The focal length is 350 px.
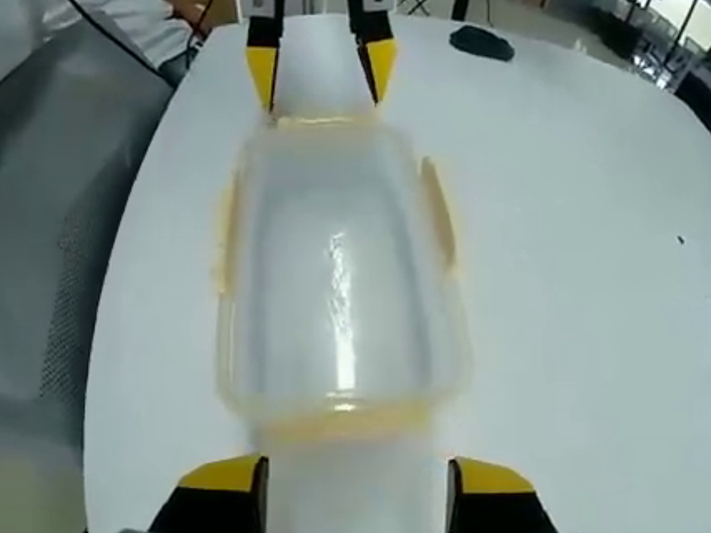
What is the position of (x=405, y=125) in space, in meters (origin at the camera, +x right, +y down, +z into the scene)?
(0.050, -0.141, 0.328)

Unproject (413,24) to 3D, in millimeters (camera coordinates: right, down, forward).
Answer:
(99, -412, 485)

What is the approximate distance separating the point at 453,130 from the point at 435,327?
0.700 feet

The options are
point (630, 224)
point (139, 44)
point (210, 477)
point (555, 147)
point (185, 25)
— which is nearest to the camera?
point (210, 477)

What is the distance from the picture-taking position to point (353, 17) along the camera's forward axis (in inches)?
7.86

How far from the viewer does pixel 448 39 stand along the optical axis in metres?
0.461

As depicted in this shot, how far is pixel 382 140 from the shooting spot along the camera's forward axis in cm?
31.4

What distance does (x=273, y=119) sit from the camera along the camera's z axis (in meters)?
0.328

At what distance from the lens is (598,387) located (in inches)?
8.08

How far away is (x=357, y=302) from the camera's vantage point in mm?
232

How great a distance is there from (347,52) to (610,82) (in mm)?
515

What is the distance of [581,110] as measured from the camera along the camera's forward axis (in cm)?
39.2

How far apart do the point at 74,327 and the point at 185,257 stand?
12.3cm

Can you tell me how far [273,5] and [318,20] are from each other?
377mm

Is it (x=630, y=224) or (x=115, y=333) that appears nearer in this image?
(x=115, y=333)

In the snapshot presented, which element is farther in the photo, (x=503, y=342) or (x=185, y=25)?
(x=185, y=25)

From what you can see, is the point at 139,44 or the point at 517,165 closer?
the point at 517,165

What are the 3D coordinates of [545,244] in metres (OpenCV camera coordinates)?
(0.160, -0.021, 0.265)

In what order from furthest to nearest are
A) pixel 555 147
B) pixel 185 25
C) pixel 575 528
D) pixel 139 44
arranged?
pixel 185 25, pixel 139 44, pixel 555 147, pixel 575 528

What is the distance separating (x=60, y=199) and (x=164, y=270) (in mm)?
144

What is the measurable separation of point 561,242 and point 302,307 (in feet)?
0.736

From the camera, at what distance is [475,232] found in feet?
0.872

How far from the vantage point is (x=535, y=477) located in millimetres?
175
